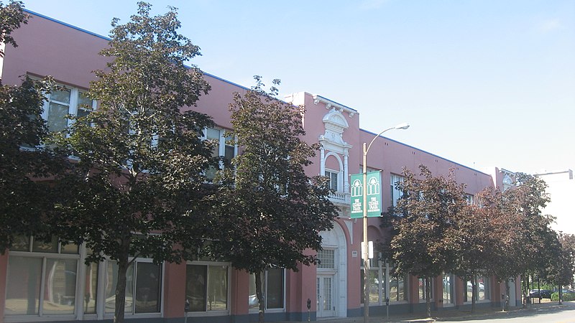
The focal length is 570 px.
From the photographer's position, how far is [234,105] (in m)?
21.8

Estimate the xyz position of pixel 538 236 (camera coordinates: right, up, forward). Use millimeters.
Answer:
(18892, -5649, 42844)

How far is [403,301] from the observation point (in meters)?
36.0

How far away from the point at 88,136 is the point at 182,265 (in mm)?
8883

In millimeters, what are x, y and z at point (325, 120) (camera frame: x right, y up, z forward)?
(1993, 2145, 30094)

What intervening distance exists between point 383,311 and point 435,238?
21.4 ft

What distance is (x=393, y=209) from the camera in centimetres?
3350

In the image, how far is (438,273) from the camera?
3167cm

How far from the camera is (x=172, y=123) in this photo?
15859mm

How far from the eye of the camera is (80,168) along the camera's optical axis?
570 inches

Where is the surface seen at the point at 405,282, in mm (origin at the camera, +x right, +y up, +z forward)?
(7536, -7766, 36531)

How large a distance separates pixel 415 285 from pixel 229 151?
18.0m

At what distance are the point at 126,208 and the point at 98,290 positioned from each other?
21.4 feet

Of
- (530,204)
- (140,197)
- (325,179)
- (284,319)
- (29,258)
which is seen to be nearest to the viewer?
(140,197)

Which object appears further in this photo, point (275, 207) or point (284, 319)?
point (284, 319)

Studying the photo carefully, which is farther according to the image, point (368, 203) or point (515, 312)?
point (515, 312)

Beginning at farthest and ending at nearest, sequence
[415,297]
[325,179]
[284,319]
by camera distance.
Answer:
[415,297] → [284,319] → [325,179]

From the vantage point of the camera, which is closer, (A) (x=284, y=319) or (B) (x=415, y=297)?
(A) (x=284, y=319)

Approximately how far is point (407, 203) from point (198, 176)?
1968cm

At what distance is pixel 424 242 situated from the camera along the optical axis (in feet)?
98.6

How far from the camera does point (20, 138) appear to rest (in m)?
12.9

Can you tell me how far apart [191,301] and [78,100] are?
8958mm

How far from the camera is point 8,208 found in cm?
1277
